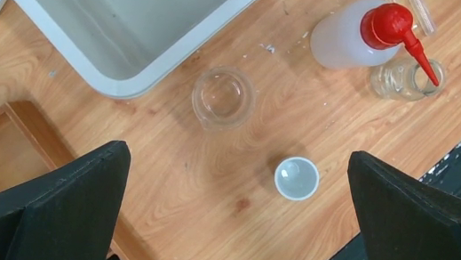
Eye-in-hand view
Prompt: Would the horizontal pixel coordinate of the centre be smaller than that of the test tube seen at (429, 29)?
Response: yes

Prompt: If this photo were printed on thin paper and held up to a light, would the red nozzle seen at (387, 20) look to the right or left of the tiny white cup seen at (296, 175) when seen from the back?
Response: left

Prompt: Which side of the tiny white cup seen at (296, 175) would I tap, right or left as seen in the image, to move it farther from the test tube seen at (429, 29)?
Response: right

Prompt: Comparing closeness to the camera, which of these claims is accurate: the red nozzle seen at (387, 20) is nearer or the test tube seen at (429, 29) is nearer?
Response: the red nozzle is nearer

